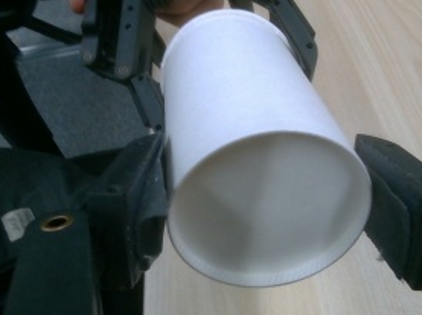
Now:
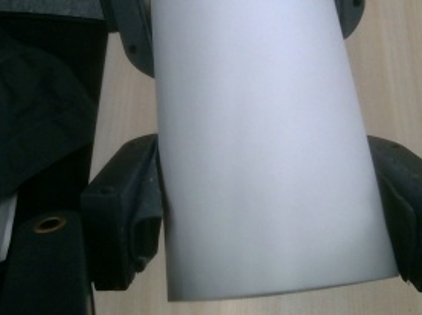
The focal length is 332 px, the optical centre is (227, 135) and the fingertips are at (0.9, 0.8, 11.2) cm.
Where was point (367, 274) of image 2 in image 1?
[291, 238]
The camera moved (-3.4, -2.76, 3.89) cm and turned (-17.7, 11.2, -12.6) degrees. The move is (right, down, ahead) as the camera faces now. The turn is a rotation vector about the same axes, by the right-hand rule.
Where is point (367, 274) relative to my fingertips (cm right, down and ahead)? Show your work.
Match in image 1: (291, 238)
Lens distortion: small
With the camera's turn undone = (291, 238) rotated by (17.7, -11.2, 12.6) degrees = (212, 136)
Parallax in x = 212 − 367 = -155 px
Pixels from centre = 212 − 227 = -15 px
Depth = (focal length × move right − pixels from centre × move ahead) / parallax = (332 × (-3.4) − (-15) × 3.89) / (-155) = (-1128.8 − (-58.35)) / (-155) = -1070.45 / (-155) = 6.9 cm
Right of the camera = (x − centre x) × depth / focal length = (367 − 227) × 6.9 / 332 = 2.9 cm
Down from the camera = (y − centre y) × depth / focal length = (274 − 135) × 6.9 / 332 = 2.9 cm
From the fingertips = (right, down, depth) − fingertips = (2.9, 2.9, 6.9) − (0.9, 0.8, 11.2) = (2.0, 2.1, -4.3) cm
Between the fingers? maybe
